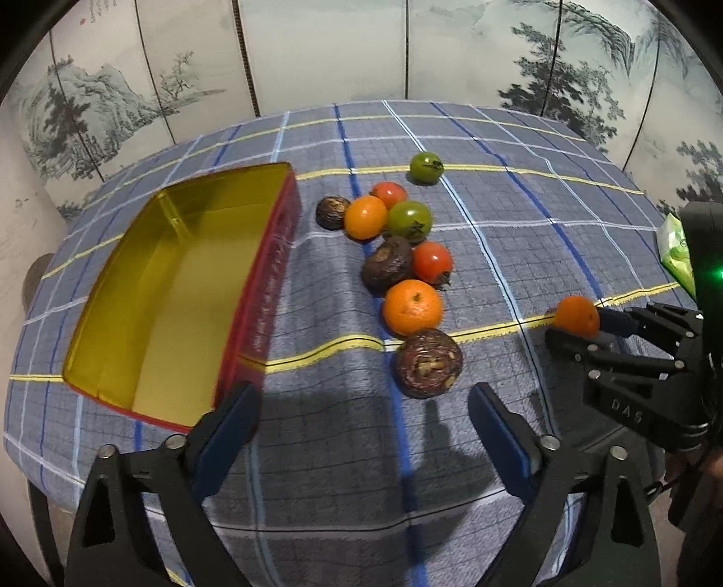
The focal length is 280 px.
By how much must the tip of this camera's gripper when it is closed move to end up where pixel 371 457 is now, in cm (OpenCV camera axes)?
(0.5, 4.5, 0.0)

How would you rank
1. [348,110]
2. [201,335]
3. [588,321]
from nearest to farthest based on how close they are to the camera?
[588,321] → [201,335] → [348,110]

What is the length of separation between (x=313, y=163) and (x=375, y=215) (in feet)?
0.55

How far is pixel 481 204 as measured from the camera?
0.26 m

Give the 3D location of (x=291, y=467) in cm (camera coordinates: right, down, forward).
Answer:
(-4.1, 9.5, 13.9)

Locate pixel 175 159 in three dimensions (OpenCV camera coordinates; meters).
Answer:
(-0.381, -0.298, 0.411)

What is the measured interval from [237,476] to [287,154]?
0.39m

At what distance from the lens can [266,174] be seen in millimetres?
240

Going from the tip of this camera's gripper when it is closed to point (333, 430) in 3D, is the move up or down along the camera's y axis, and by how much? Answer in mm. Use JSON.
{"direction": "down", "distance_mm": 36}

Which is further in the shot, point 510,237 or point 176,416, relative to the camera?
point 510,237

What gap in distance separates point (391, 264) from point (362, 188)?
0.465 feet

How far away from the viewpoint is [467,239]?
233mm

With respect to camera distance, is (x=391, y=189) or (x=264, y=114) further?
(x=264, y=114)

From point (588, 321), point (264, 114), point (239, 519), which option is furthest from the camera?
point (264, 114)

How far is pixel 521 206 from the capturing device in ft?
0.86

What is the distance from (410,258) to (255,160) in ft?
1.01

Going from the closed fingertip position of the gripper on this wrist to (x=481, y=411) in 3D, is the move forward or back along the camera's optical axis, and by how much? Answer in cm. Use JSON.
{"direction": "back", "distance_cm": 3.6}

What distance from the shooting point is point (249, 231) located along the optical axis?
9.83 inches

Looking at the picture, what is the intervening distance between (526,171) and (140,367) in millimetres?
504

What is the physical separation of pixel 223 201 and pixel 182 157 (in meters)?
0.31

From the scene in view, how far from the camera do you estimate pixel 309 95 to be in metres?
0.70

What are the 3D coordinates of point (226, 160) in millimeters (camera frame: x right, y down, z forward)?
(-217, -233, 361)

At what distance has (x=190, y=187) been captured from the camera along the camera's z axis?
9.57 inches

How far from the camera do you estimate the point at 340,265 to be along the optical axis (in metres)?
0.21

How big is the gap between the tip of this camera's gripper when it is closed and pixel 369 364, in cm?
3.1

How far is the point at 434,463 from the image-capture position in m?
0.14

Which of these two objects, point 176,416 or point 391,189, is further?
point 391,189
